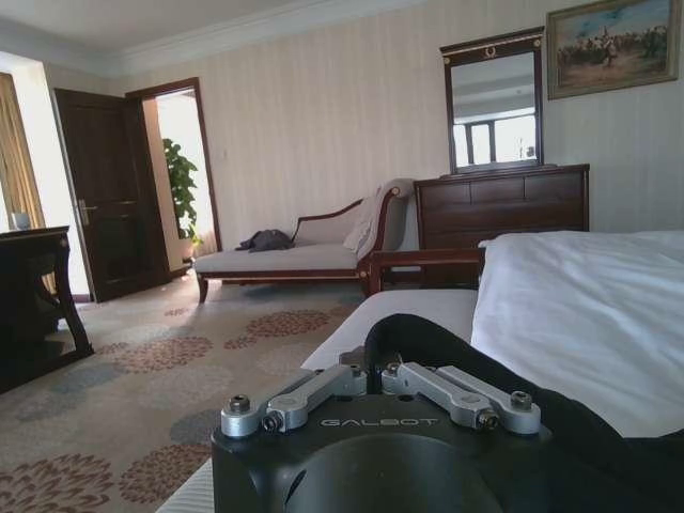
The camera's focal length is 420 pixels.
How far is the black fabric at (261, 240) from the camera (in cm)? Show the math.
Actual size: about 48.0 cm
Edges: (240, 243), (290, 238)
Size in the image = sqrt((290 - 240)^2 + (243 - 238)^2) = 50 px
Distance = focal length * actual size / size in the image = 420 * 48.0 / 50 = 403.2 cm
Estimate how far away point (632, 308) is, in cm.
69.8
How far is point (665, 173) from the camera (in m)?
2.976
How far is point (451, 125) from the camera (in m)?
3.338
